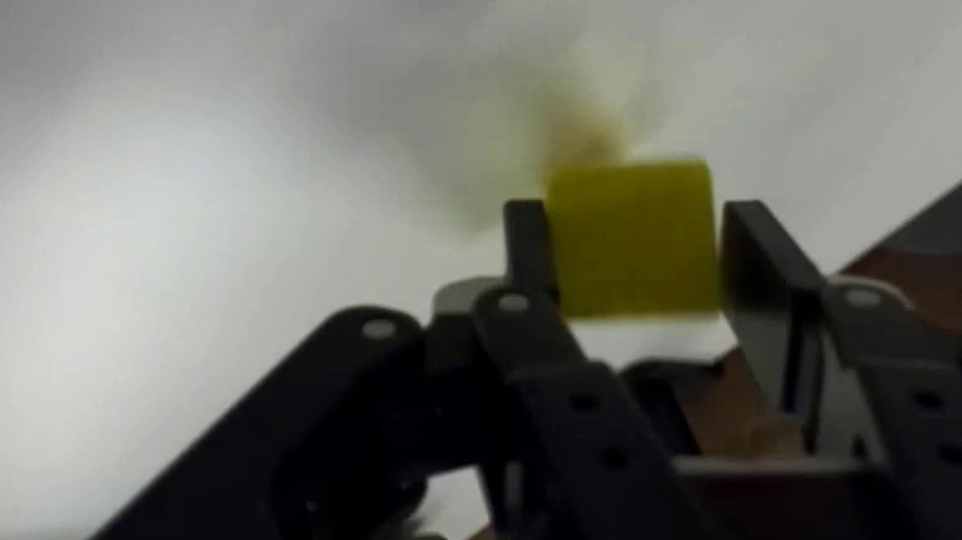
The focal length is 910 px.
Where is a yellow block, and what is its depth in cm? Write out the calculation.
Pixel: (631, 212)
Endpoints: (628, 165), (637, 316)
Size in pixels = √((637 - 628)² + (316 - 165)²) = 151 px
Physical size ≈ 2.8 cm
Depth = focal length · physical size / size in pixels = 910 · 2.8 / 151 = 16.9 cm
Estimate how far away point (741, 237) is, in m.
0.155
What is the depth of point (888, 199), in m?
0.293
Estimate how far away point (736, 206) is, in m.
0.159
